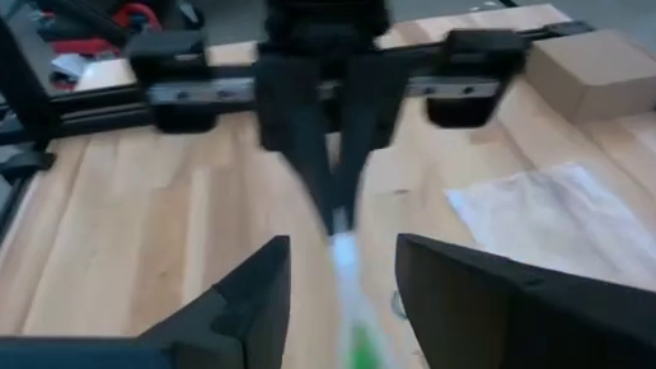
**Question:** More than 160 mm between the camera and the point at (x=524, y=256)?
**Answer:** Yes

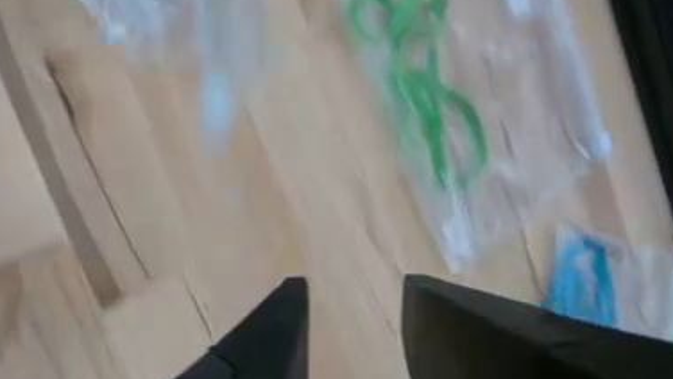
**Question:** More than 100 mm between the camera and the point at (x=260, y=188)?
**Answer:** Yes

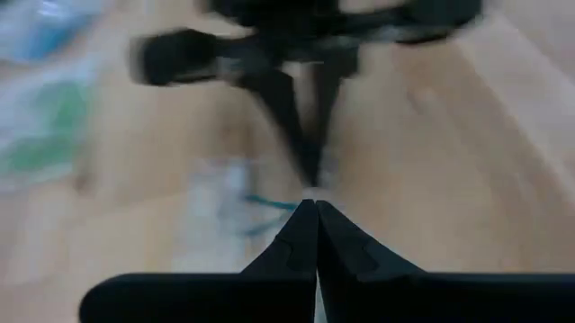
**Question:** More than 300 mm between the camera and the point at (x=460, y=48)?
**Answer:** No

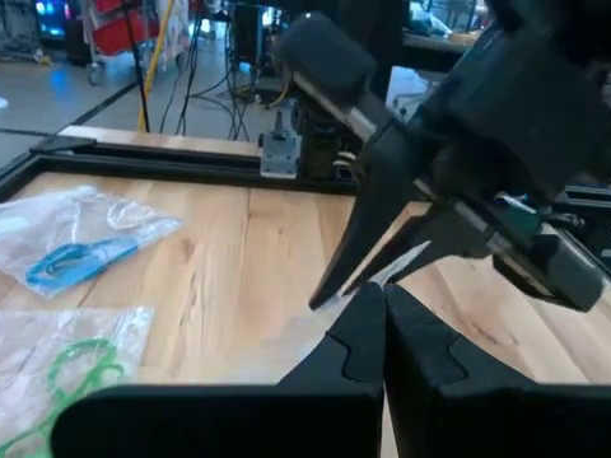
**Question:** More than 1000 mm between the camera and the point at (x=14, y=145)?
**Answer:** Yes

